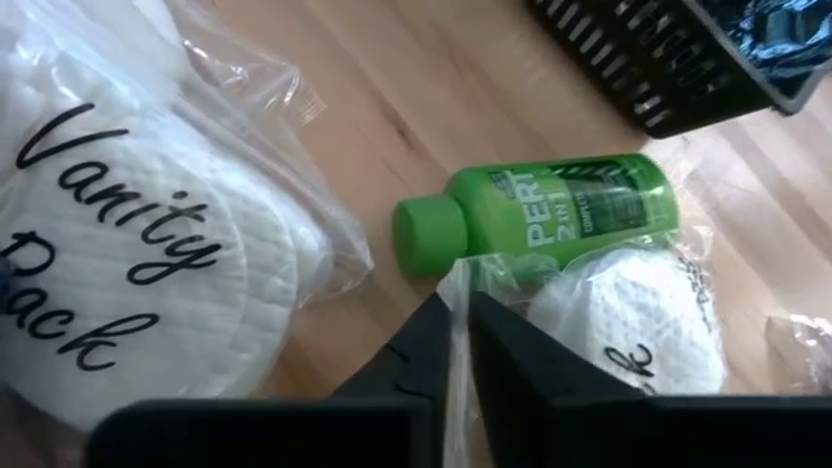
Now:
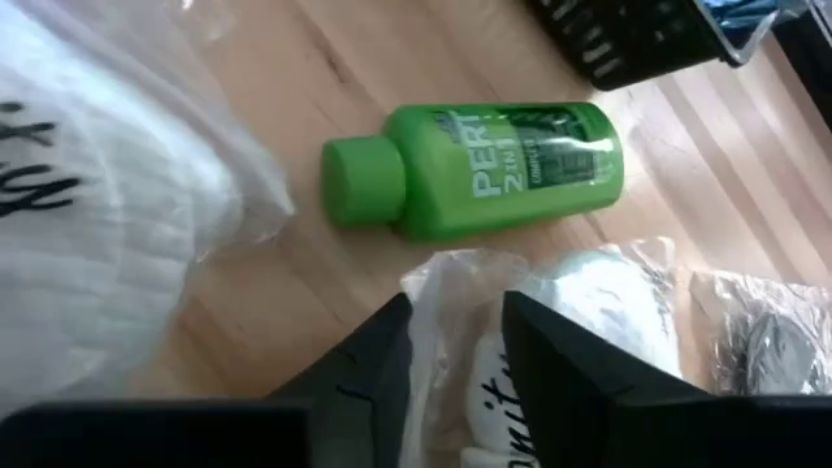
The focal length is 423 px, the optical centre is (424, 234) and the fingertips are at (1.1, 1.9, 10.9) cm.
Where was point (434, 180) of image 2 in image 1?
[492, 233]
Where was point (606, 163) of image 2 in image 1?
[658, 210]
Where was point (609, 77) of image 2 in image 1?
[661, 126]
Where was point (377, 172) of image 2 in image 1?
[442, 227]
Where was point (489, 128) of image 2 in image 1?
[541, 184]
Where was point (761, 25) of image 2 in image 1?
[813, 74]
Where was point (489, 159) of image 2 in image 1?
[542, 212]
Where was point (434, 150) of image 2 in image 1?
[492, 207]
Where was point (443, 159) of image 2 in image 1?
[500, 214]
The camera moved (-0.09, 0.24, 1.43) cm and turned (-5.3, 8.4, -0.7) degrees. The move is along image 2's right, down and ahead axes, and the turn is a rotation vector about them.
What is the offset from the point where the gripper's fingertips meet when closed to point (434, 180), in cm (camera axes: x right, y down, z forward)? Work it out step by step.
Same point in image 1: (492, 233)
Lens distortion: small, but the parallax is too slight for a reliable depth
Depth ≈ 10.4 cm
Right of the camera = (x − centre x) × depth ÷ focal length = (434 − 424) × 10.4 ÷ 423 = 0.2 cm
Down from the camera = (y − centre y) × depth ÷ focal length = (180 − 234) × 10.4 ÷ 423 = -1.3 cm
Offset = (right, down, depth) − fingertips = (0.2, -1.3, 10.4) − (1.1, 1.9, 10.9) = (-0.9, -3.2, -0.5) cm
Between the fingers? no
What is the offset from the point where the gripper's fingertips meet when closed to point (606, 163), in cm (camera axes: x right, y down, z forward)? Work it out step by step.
Same point in image 1: (658, 210)
Lens distortion: small
With the camera's turn undone = (658, 210) rotated by (5.3, -8.4, 0.7) degrees = (585, 176)
Disparity in x = 585 − 606 = -21 px
Pixels from centre = 585 − 424 = 161 px
Depth = (focal length × move right − pixels from centre × move ahead) ÷ disparity = (423 × (-0.09) − 161 × 1.43) ÷ (-21) = (-38.07 − 230.23) ÷ (-21) = -268.3 ÷ (-21) = 12.8 cm
Right of the camera = (x − centre x) × depth ÷ focal length = (606 − 424) × 12.8 ÷ 423 = 5.5 cm
Down from the camera = (y − centre y) × depth ÷ focal length = (163 − 234) × 12.8 ÷ 423 = -2.1 cm
Offset = (right, down, depth) − fingertips = (5.5, -2.1, 12.8) − (1.1, 1.9, 10.9) = (4.4, -4.0, 1.9) cm
Between the fingers? no
